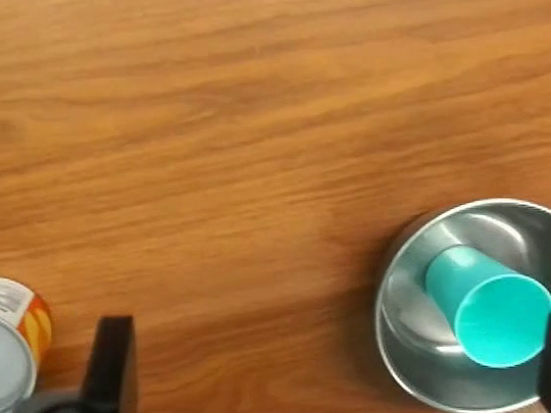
Prompt: Depth reading at the point at <483, 14> (mm)? Answer in a sentence.
Response: Its depth is about 423 mm.

Prompt: Estimate the real-world distance between the point at <483, 14> and the point at <210, 219>. In mm, please. Answer in a sentence.
Response: It comes to 185 mm.

Prompt: What's the distance from my viewpoint to the point at <330, 379> (mm)? Tell me briefly.
Response: Maybe 460 mm.

Prompt: How far apart are the point at <330, 379> and the point at <350, 42> in real space, point to point (mm)? Tell me briefly.
Response: About 200 mm.

